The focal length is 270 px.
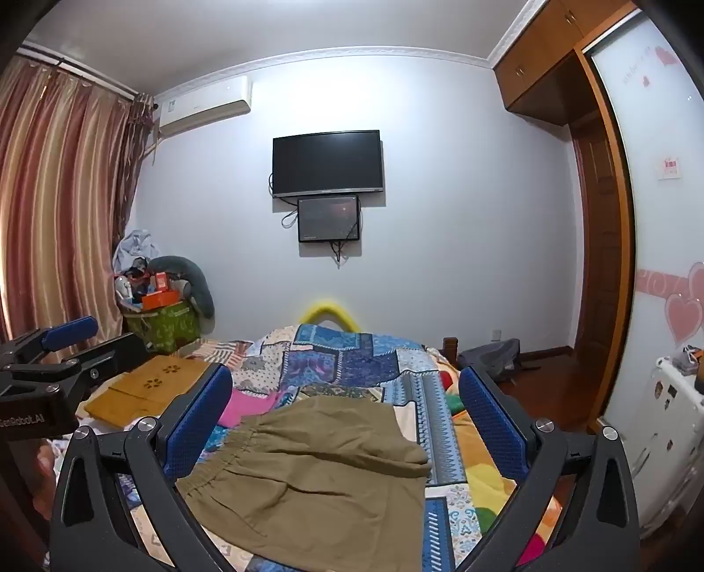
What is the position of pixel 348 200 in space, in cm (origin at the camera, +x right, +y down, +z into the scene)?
(2.8, -58.3, 167.7)

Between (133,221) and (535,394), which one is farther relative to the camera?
(133,221)

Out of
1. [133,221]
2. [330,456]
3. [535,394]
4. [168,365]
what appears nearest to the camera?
[330,456]

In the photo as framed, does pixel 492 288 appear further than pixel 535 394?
Yes

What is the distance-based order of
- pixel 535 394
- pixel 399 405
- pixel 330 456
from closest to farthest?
pixel 330 456
pixel 399 405
pixel 535 394

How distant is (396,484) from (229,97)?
91.72 inches

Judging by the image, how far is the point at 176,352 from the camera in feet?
3.937

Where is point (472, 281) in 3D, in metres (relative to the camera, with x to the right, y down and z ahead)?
(0.913, -0.075, 1.790)

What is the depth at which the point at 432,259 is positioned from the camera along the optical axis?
178.1cm

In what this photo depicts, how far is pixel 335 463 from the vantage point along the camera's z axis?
1.325ft

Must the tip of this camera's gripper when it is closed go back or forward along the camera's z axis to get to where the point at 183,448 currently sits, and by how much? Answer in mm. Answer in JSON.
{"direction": "back", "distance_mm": 59}

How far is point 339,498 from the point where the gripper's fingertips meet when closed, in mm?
321

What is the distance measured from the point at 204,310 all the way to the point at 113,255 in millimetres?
938

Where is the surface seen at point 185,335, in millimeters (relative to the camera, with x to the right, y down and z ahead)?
(-1131, 315, 1691)

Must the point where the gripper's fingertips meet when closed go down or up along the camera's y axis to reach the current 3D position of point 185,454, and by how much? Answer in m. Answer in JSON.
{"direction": "down", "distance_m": 0.020}

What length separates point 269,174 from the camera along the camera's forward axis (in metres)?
1.747

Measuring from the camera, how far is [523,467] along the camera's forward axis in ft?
0.202

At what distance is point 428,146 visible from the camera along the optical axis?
1.649 meters

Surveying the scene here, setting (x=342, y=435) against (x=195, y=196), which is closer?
(x=342, y=435)

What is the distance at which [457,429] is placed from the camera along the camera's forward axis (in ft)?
1.711

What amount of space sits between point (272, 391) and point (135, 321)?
1.365 meters

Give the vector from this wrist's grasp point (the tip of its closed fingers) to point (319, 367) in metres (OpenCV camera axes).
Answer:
(-0.087, 0.223, 0.778)

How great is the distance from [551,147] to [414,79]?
1284 millimetres

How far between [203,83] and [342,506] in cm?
279.6

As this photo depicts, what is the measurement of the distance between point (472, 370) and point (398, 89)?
215.6 centimetres

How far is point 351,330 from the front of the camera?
1859mm

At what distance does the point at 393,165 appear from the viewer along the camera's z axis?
1689mm
